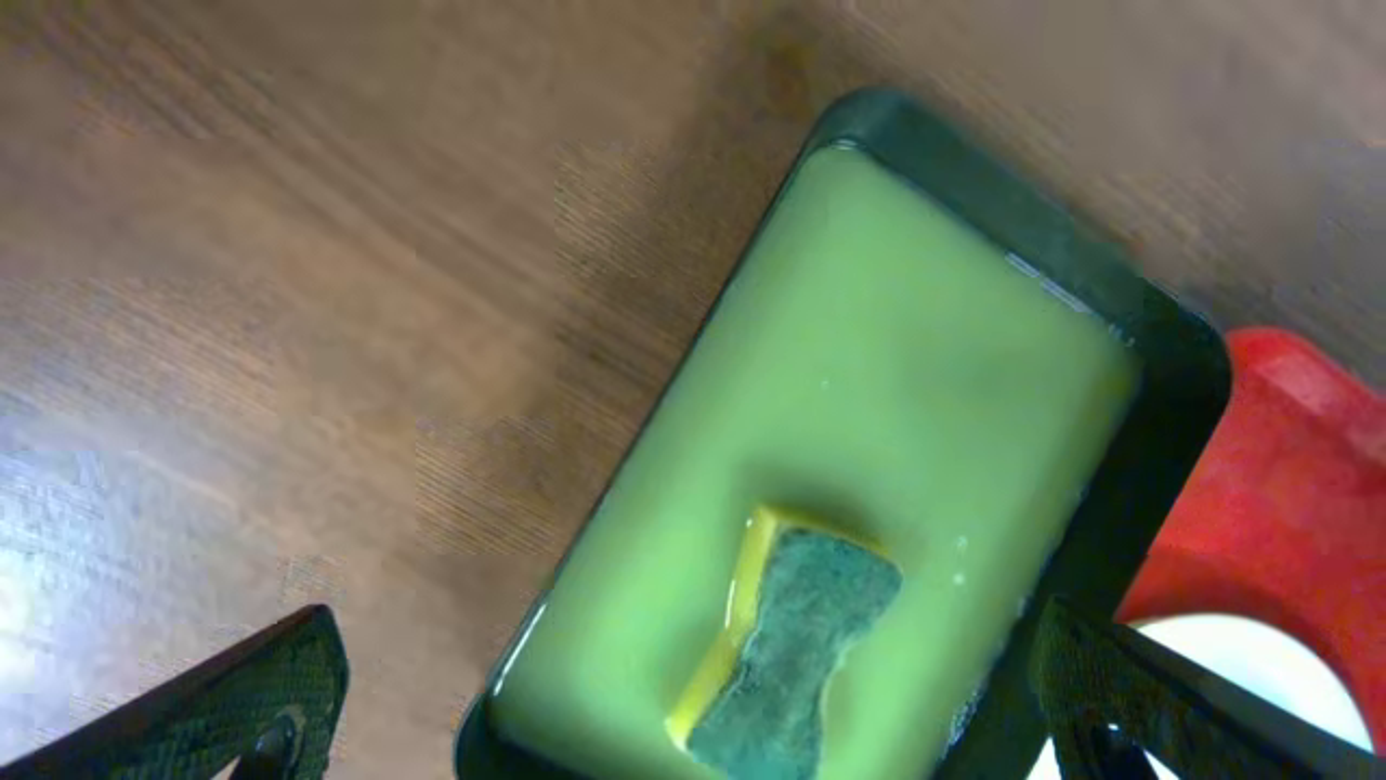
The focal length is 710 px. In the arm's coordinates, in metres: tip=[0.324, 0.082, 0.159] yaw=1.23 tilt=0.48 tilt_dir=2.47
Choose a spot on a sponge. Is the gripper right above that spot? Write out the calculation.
Sponge: at (815, 586)
Going straight down, the gripper lands at: (616, 481)
Offset right in the image ≈ 0.069 m
Offset up in the image ≈ -0.034 m
Image right, in the arm's axes = (cos(yaw), sin(yaw)) = (cos(1.23), sin(1.23)) = (0.334, 0.942)
Image up, in the arm's axes = (-sin(yaw), cos(yaw)) = (-0.942, 0.334)
Move = offset right × image right + offset up × image up = 0.069 × (0.334, 0.942) + (-0.034) × (-0.942, 0.334) = (0.055, 0.054) m
New position = tip + move = (0.324, 0.082) + (0.055, 0.054) = (0.379, 0.136) m
Length of the move = √(0.055² + 0.054²) = 0.077 m
Lined up (within 0.02 m)? 0.077 ≥ 0.02, so no
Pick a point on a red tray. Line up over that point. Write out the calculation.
Red tray: at (1267, 553)
Going straight down, the gripper lands at: (616, 481)
Offset right in the image ≈ 0.294 m
Offset up in the image ≈ -0.037 m
Image right, in the arm's axes = (cos(yaw), sin(yaw)) = (cos(1.23), sin(1.23)) = (0.334, 0.942)
Image up, in the arm's axes = (-sin(yaw), cos(yaw)) = (-0.942, 0.334)
Move = offset right × image right + offset up × image up = 0.294 × (0.334, 0.942) + (-0.037) × (-0.942, 0.334) = (0.133, 0.265) m
New position = tip + move = (0.324, 0.082) + (0.133, 0.265) = (0.457, 0.347) m
Length of the move = √(0.133² + 0.265²) = 0.297 m
Already lined up (within 0.02 m)? 0.297 ≥ 0.02, so no
